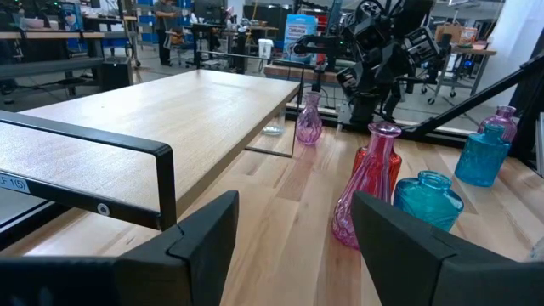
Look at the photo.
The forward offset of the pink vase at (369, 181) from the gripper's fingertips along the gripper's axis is 6.9 in.
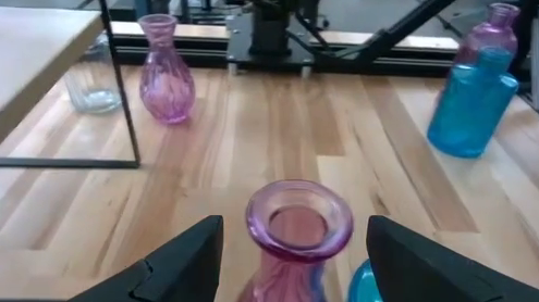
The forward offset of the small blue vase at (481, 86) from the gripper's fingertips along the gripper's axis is 10.4 in.
